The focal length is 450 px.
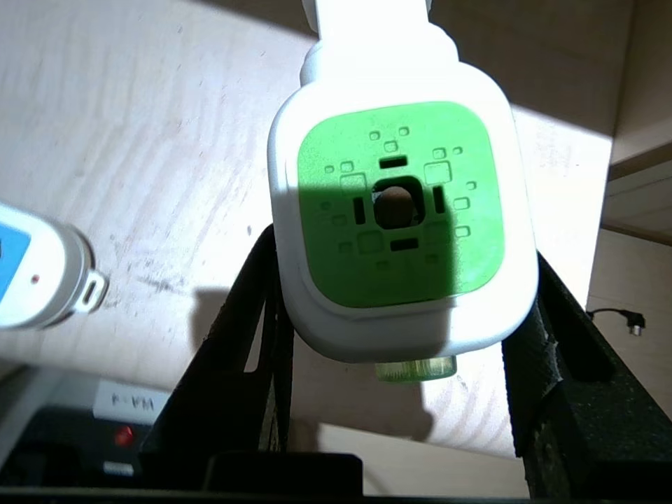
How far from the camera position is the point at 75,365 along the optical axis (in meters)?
0.23

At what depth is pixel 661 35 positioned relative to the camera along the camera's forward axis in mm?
274

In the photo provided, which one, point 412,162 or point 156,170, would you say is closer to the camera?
point 412,162

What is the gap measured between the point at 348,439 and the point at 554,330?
0.566ft

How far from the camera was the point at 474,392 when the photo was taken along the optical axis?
0.799 feet

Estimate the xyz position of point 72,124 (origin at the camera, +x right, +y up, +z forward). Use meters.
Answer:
(-0.134, 0.065, 0.235)

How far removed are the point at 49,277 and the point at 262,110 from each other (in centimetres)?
13.4

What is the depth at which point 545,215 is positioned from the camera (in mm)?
273

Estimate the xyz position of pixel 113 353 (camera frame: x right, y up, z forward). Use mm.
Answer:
(-111, -50, 228)

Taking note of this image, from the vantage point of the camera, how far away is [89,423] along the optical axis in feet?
0.72

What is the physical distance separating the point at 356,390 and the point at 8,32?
257 millimetres

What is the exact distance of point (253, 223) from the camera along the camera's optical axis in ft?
0.79

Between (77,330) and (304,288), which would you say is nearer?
(304,288)

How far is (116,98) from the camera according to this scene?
0.24 metres

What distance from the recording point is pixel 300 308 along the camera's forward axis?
88 mm

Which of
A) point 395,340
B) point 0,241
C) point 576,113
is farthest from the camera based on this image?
point 576,113

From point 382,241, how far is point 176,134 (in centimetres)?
19.4

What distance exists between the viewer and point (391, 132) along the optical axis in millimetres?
88

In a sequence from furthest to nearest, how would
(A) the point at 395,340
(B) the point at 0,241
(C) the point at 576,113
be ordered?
(C) the point at 576,113 → (B) the point at 0,241 → (A) the point at 395,340

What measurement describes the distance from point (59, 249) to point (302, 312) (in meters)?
0.17

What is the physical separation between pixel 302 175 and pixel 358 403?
0.594 feet

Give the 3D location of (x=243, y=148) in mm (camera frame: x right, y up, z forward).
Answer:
(-51, 56, 248)

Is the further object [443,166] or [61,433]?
[61,433]
